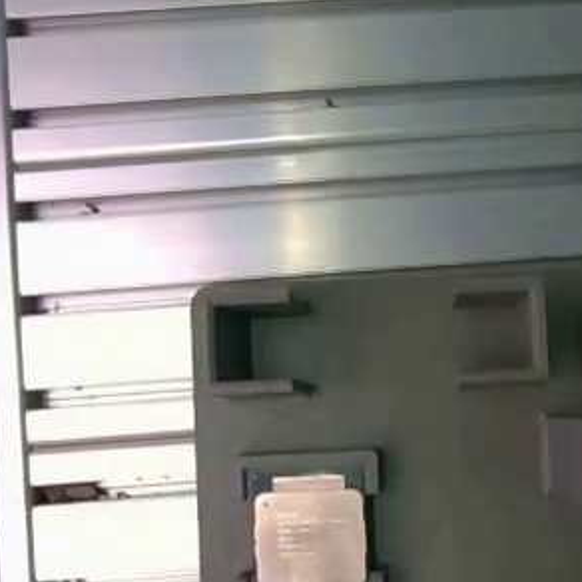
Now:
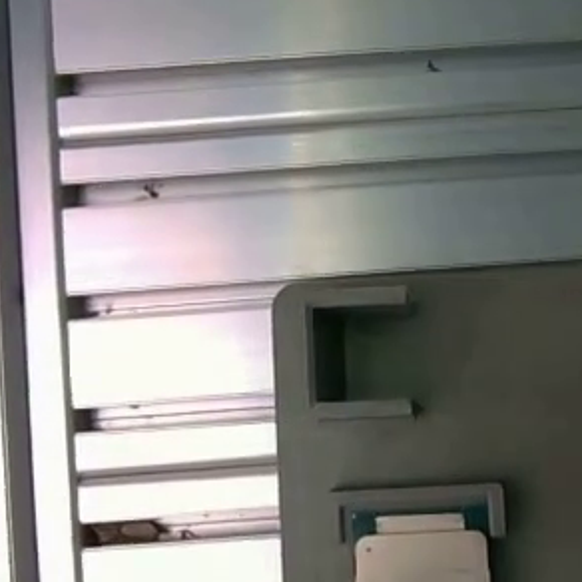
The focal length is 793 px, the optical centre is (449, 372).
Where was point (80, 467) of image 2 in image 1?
[31, 439]
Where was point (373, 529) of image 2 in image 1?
[270, 487]
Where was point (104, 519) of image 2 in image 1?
[52, 482]
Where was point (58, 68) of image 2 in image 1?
[13, 105]
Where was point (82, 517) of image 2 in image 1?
[33, 480]
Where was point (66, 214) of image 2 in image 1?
[20, 226]
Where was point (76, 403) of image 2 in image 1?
[28, 386]
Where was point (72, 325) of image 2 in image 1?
[25, 321]
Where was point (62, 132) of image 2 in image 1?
[17, 159]
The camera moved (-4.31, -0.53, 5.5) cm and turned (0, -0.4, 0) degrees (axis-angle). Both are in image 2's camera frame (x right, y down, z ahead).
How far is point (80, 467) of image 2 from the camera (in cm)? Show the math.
Match in image 1: (31, 439)
Lens distortion: small
With the camera's turn undone = (31, 439) rotated by (0, 0.4, 0) degrees = (38, 439)
Disparity in x = 38 - 80 = -42 px
Pixels from centre = 38 - 449 = -411 px
Depth = (focal length · move right - pixels from centre · move ahead) / disparity = (793 · (-4.31) - (-411) · 5.5) / (-42) = (-3417.83 - (-2260.5)) / (-42) = -1157.33 / (-42) = 27.6 cm
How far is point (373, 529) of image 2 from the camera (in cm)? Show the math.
Match in image 1: (270, 487)
Lens distortion: small
With the camera's turn undone = (270, 487) rotated by (0, 0.4, 0) degrees = (276, 487)
Disparity in x = 276 - 373 = -97 px
Pixels from centre = 276 - 449 = -173 px
Depth = (focal length · move right - pixels from centre · move ahead) / disparity = (793 · (-4.31) - (-173) · 5.5) / (-97) = (-3417.83 - (-951.5)) / (-97) = -2466.33 / (-97) = 25.4 cm
